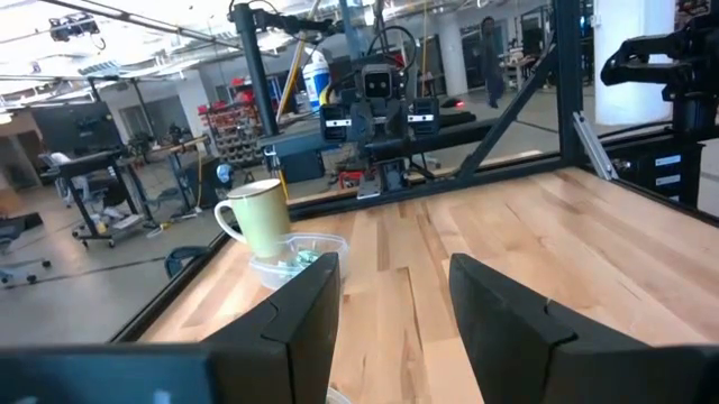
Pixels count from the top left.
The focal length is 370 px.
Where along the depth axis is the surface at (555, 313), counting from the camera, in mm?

68 millimetres.

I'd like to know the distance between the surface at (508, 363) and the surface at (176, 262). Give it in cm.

76.8 centimetres.

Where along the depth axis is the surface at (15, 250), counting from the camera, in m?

3.863 metres.

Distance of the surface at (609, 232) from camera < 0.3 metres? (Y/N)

N.

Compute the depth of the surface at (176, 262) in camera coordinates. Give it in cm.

72.2 centimetres.

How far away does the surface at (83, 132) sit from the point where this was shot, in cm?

386.5 centimetres.

